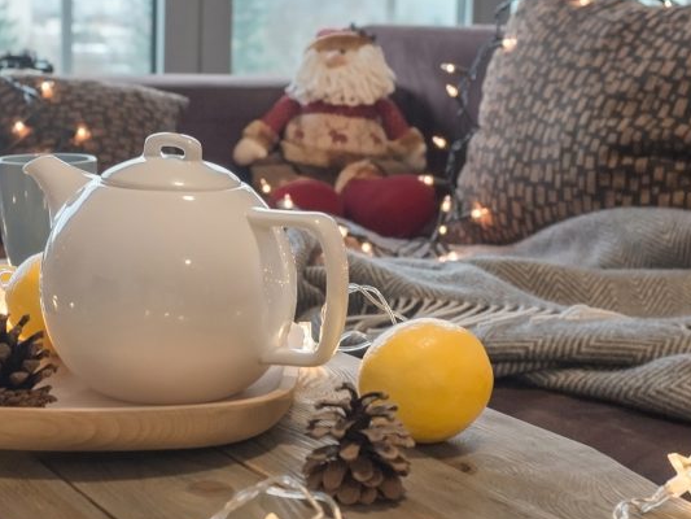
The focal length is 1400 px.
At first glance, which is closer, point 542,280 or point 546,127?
point 542,280

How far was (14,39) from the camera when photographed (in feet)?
10.6

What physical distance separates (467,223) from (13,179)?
103cm

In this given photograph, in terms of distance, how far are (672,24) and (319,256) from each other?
26.4 inches

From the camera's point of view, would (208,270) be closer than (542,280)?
Yes

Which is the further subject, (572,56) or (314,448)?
(572,56)

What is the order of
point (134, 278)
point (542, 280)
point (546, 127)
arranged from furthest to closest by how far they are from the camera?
point (546, 127), point (542, 280), point (134, 278)

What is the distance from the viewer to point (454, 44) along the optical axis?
8.10ft

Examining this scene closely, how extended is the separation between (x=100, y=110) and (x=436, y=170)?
620 millimetres

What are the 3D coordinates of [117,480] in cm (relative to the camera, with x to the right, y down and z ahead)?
(-12, 12, 73)

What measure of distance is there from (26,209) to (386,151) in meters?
1.33

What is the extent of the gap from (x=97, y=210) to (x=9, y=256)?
476 millimetres

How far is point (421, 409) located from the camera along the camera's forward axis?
800 millimetres

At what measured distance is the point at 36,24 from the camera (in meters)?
3.23

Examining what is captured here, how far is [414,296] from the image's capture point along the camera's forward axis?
152 cm

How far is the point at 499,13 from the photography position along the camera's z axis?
2.33 metres

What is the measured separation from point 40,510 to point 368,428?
0.56 feet

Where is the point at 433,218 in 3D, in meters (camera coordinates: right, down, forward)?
(0.14, -0.07, 2.31)

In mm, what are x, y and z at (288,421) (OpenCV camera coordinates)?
(-35, 99, 855)

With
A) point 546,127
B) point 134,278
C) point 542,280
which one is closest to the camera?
point 134,278

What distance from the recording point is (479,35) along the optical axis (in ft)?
8.00

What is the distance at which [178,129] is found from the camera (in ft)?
7.82

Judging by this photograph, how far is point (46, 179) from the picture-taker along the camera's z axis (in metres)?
0.89
